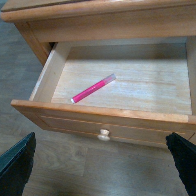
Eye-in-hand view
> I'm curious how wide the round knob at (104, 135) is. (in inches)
0.9 in
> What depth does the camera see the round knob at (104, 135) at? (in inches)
12.3 in
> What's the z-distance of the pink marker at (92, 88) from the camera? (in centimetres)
40.7 cm
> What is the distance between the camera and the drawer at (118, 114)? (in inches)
10.0 in
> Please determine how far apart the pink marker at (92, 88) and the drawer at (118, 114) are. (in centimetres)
16.4 cm
